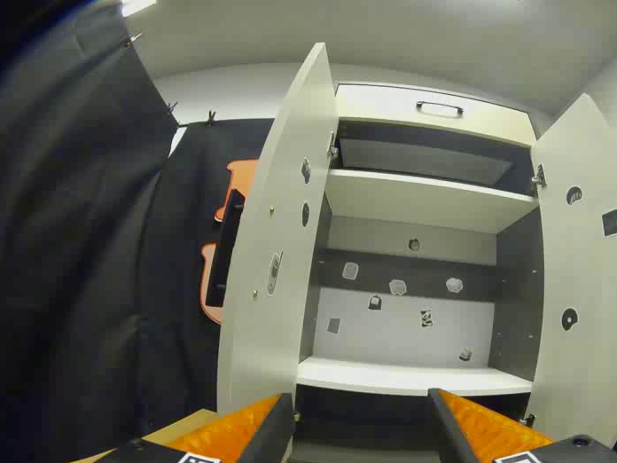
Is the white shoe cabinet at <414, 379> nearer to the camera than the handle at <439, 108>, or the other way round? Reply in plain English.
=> Comparing how far the handle at <439, 108> and the white shoe cabinet at <414, 379> are from the camera, the nearer is the white shoe cabinet.
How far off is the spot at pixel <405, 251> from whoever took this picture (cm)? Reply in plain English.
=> Seen from the camera, the spot at pixel <405, 251> lies at a depth of 75 cm.
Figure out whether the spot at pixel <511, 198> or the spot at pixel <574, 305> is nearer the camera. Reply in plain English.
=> Comparing the spot at pixel <574, 305> with the spot at pixel <511, 198>, the nearer to the camera is the spot at pixel <574, 305>.
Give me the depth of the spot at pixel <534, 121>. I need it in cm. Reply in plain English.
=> From the viewpoint of this photo, the spot at pixel <534, 121> is 48 cm away.
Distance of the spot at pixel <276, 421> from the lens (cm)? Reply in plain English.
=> The distance between the lens and the spot at pixel <276, 421> is 12 cm.
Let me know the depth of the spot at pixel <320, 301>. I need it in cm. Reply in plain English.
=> The spot at pixel <320, 301> is at a depth of 76 cm.
